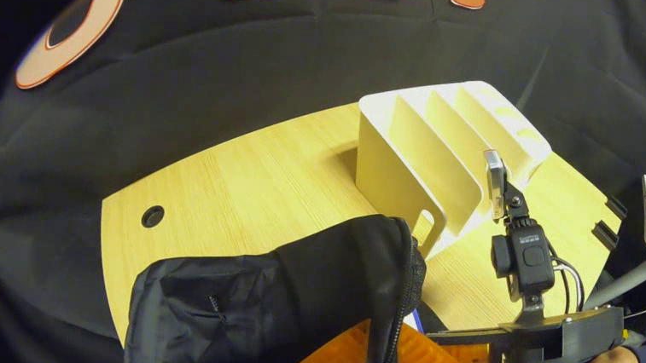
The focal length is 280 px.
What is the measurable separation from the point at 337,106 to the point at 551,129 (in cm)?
96.0

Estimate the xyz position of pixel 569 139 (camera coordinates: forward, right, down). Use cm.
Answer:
(85.0, 108.0, -27.7)

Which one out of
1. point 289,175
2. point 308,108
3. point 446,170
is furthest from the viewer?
point 308,108

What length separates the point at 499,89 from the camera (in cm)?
83.4

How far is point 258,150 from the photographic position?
0.613 metres

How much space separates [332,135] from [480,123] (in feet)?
1.118

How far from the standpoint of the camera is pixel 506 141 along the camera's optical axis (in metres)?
0.443

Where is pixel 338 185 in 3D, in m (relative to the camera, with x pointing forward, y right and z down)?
(0.534, 0.030, 0.008)

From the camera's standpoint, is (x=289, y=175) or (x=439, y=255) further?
(x=289, y=175)

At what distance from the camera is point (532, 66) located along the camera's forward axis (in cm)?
71.1

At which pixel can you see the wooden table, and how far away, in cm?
(245, 169), 56.7 cm

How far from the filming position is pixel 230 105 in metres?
0.556

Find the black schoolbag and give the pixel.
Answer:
(262,308)

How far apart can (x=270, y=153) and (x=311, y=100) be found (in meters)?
0.196

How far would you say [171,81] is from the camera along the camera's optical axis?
1.389 ft

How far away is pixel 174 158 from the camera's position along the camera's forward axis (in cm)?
57.9

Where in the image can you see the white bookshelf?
[433,154]

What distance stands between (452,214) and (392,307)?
1.170 ft

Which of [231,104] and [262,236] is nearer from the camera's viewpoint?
[262,236]

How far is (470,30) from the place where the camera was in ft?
1.902
